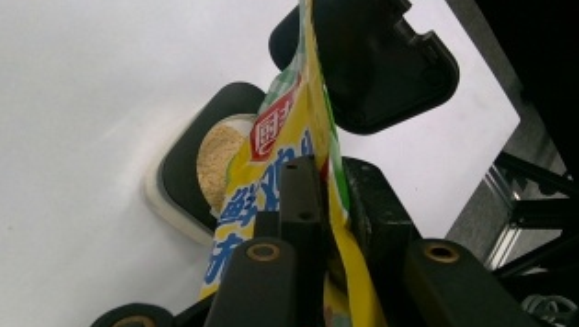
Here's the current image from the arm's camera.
| estimated depth of the small black box seen at <210, 162> | 20.4 cm |
| shallower of point <85, 135> and point <478, 120> | Point <85, 135> |
| depth of point <212, 151> | 20.5 cm |
| point <107, 269> range from camera | 23.9 cm |
| point <214, 56> or point <456, 199> in front | Point <214, 56> |
| viewer distance to point <70, 122> | 24.0 cm |
